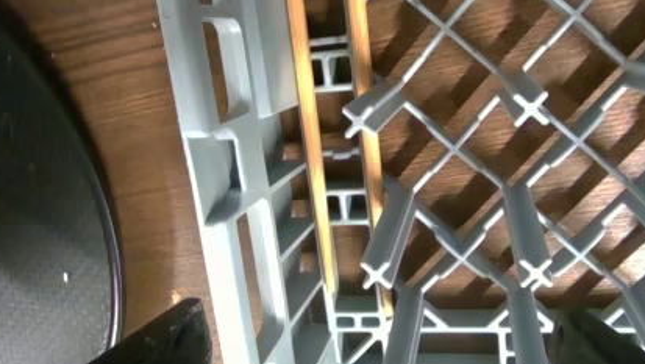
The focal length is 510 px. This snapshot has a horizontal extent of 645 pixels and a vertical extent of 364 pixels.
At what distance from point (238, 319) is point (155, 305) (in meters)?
0.155

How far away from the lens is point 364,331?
27.0cm

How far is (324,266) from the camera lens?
27.0cm

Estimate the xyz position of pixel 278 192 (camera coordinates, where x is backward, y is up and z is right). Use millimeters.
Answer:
(-240, -5, -20)

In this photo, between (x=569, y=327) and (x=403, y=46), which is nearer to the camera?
(x=569, y=327)

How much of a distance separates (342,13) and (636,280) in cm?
19.5

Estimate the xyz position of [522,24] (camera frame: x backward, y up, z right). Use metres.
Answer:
(-0.219, 0.072, 0.091)

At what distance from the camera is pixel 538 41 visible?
219mm

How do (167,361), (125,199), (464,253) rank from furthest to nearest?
(125,199)
(464,253)
(167,361)

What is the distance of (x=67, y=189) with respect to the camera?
1.026 feet

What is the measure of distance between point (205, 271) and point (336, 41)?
0.159 m

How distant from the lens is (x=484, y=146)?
0.241 meters

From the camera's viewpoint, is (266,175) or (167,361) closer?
(167,361)

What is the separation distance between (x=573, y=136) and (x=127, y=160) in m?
0.238

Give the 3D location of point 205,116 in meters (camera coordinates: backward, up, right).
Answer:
(-0.168, 0.022, -0.037)

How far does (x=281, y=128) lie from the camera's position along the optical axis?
25.5cm

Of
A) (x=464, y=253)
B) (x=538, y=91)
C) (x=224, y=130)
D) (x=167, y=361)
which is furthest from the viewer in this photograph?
(x=464, y=253)

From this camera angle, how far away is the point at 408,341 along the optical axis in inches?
8.64

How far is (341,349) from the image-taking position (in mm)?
283

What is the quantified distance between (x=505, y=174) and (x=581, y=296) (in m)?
0.074

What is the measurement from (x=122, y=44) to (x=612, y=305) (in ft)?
0.937

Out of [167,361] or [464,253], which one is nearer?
[167,361]

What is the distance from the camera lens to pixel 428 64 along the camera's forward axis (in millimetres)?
237
